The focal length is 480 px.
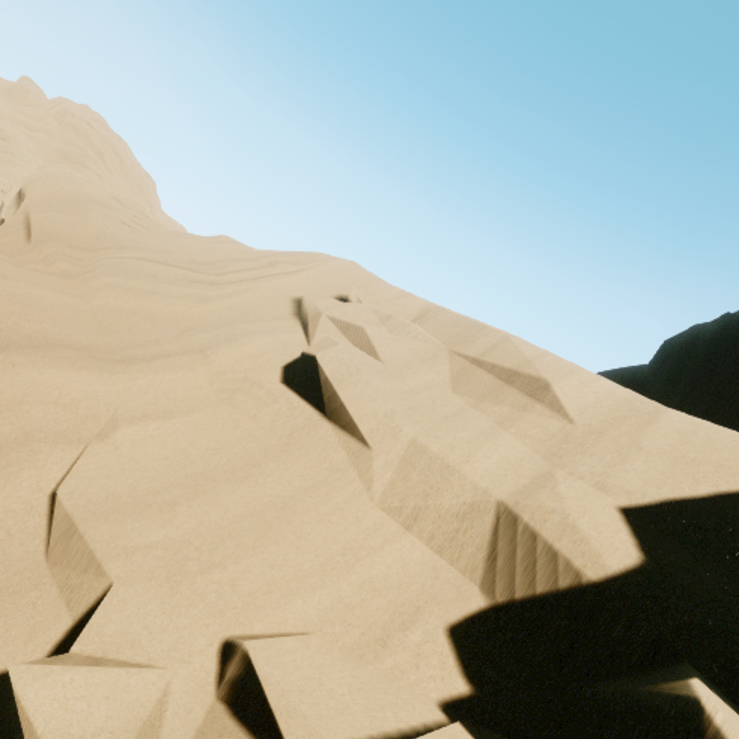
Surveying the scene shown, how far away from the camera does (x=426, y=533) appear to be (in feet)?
9.26

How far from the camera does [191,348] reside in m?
4.68

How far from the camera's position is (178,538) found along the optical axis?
2.84m

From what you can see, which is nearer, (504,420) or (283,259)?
(504,420)

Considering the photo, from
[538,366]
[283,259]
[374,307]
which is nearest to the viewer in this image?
[538,366]

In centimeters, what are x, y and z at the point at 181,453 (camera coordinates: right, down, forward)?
(-135, 60, 350)

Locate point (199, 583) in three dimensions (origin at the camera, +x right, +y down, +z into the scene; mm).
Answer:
(-898, 1130, 2609)

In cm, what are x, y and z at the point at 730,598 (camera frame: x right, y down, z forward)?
(150, 95, 200)

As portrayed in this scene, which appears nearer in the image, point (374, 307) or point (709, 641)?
point (709, 641)

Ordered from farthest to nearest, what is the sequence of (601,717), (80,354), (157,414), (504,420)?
(80,354) > (157,414) > (504,420) > (601,717)

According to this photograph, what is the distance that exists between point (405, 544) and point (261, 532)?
0.86 m

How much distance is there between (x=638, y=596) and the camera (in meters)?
2.08

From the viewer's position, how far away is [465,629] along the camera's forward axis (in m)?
2.43

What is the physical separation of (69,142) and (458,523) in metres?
60.1

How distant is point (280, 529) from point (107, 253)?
17.9 ft

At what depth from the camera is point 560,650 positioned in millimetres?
2180

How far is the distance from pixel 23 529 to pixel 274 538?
1.55m

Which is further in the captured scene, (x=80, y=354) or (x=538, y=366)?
(x=80, y=354)

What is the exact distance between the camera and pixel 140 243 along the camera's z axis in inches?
289

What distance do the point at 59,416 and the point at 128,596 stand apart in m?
1.80

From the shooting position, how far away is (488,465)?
2911 millimetres

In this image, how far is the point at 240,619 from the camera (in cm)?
247

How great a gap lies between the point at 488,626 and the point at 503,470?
0.83m
